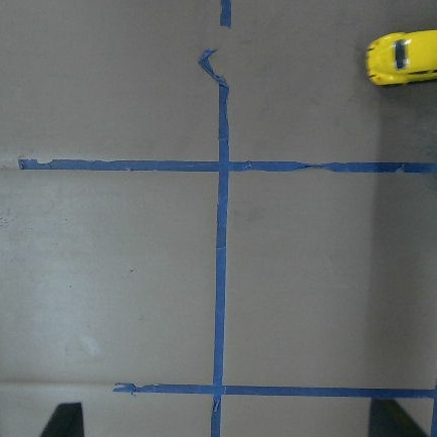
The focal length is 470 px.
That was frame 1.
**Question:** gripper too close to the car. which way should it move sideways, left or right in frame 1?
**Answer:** left

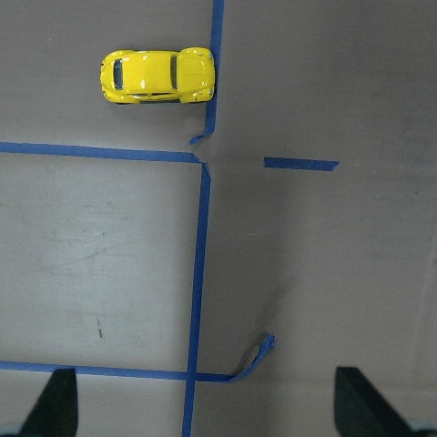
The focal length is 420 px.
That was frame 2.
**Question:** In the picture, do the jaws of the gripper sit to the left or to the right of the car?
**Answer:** right

